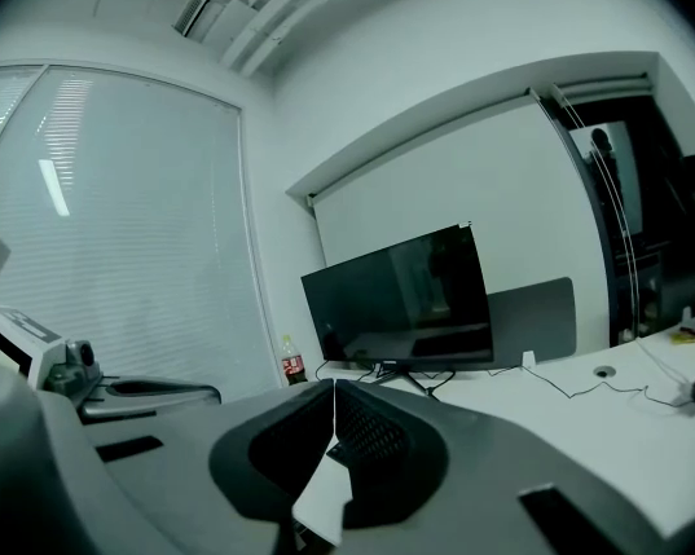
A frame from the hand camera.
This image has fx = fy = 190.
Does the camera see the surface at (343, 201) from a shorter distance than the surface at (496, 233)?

no

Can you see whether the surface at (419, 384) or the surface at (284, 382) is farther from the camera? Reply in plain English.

The surface at (284, 382) is deeper.

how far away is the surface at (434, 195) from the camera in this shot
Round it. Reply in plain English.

The depth is 32 inches.

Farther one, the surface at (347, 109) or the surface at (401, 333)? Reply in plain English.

I think the surface at (347, 109).

